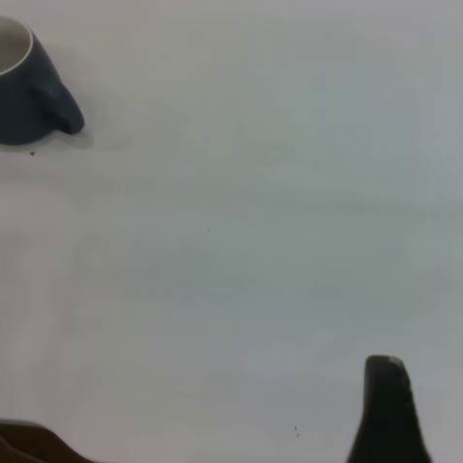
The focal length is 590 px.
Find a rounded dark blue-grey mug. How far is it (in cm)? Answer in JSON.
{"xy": [30, 105], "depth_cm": 51.8}
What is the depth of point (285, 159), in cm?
55.6
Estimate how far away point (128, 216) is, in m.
0.522
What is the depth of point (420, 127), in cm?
57.9
